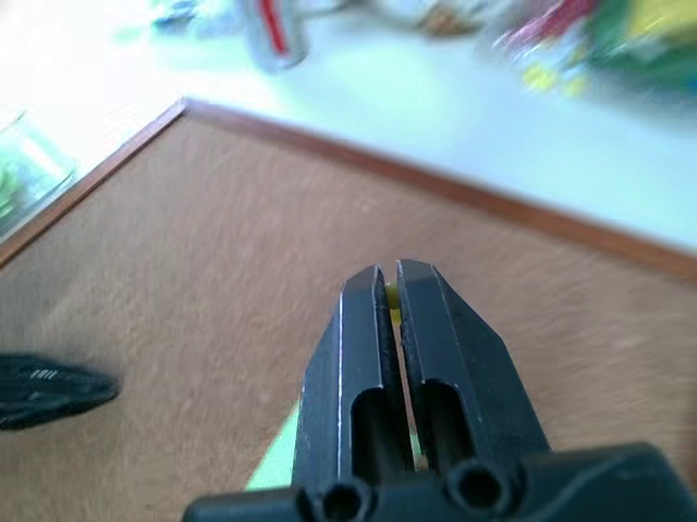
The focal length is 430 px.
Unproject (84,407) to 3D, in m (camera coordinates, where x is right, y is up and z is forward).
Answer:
(-0.121, -0.068, 0.199)

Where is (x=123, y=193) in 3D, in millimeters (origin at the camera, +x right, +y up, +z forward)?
(-147, 46, 284)

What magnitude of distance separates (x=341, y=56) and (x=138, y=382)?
12.18 inches

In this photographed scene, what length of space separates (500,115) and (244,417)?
0.264 meters

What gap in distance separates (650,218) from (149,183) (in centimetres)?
31.3

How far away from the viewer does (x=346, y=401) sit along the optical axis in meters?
0.063

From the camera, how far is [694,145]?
0.883 ft

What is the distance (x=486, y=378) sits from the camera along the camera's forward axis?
6.4cm

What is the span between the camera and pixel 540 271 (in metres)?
0.223

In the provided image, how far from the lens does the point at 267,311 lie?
221 millimetres

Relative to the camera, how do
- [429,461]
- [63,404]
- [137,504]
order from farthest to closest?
[63,404]
[137,504]
[429,461]

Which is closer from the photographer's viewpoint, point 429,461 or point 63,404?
point 429,461

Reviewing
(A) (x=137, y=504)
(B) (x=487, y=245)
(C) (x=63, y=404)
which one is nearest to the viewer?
(A) (x=137, y=504)

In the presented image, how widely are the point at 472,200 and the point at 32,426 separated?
253 millimetres

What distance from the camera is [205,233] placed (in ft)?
0.839

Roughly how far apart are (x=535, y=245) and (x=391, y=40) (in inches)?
9.66

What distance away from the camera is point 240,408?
0.193 metres

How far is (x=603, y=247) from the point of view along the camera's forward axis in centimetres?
22.8

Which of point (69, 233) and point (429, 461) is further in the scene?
point (69, 233)

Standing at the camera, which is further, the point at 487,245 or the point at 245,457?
the point at 487,245

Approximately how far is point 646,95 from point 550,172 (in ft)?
0.227

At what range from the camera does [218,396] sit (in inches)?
7.76

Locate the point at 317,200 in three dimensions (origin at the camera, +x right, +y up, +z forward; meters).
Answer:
(-0.016, 0.037, 0.264)
